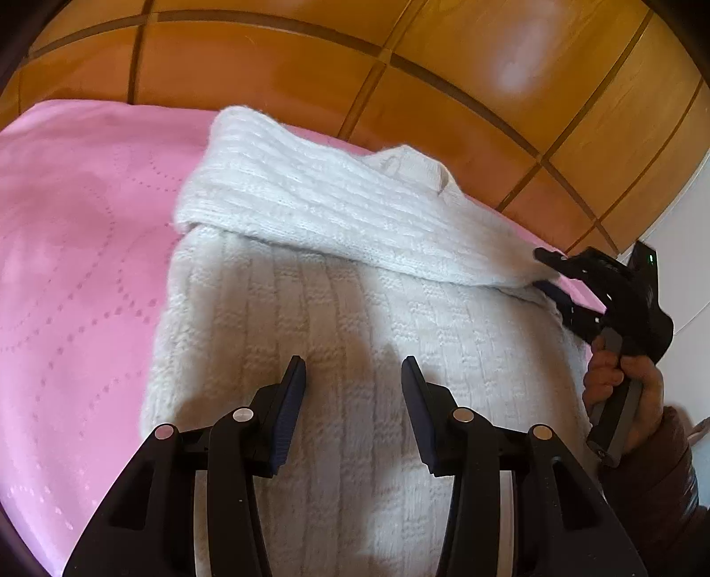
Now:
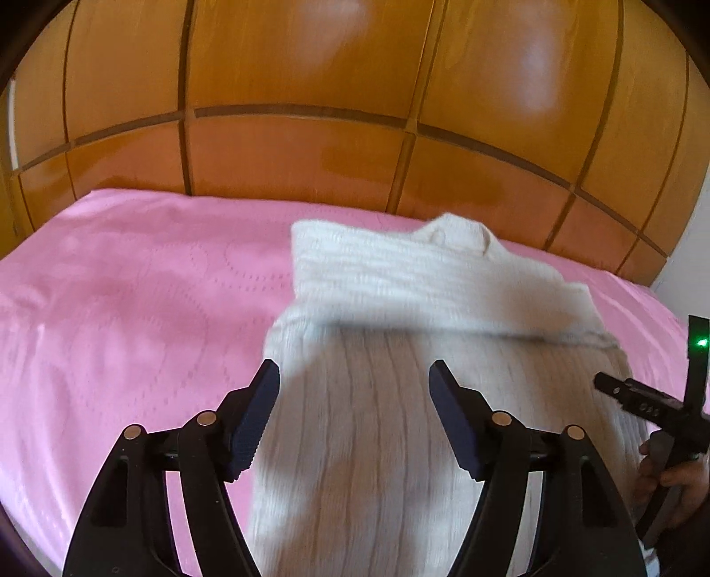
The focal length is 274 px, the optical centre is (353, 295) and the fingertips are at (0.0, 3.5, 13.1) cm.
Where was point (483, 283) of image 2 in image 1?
[435, 225]
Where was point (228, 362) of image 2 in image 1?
[127, 269]
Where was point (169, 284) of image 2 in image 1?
[85, 185]
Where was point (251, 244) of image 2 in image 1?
[182, 146]
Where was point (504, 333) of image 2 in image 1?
[451, 281]
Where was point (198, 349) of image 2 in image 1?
[94, 253]
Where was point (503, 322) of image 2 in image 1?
[454, 267]
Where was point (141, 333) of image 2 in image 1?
[42, 237]
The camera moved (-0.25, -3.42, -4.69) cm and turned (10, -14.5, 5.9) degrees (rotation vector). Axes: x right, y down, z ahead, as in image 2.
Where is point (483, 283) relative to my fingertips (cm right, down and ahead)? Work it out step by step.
In image 1: (435, 225)
Lens distortion: too large to triangulate
Depth by eye ≈ 31.5 cm
Right of the camera ≈ 16.2 cm
Down from the camera ≈ -1.4 cm
Offset = (right, down, depth) − fingertips = (16.2, -1.4, 31.5) − (0.0, 3.5, 13.1) = (16.2, -4.9, 18.4) cm
Would the fingertips close on that exact spot? no
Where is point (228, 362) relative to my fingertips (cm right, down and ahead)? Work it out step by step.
In image 1: (127, 269)
Lens distortion: too large to triangulate
Depth by eye ≈ 20.8 cm
Right of the camera ≈ -10.5 cm
Down from the camera ≈ 5.6 cm
Offset = (right, down, depth) − fingertips = (-10.5, 5.6, 20.8) − (0.0, 3.5, 13.1) = (-10.5, 2.1, 7.7) cm
Would the fingertips close on that exact spot? no
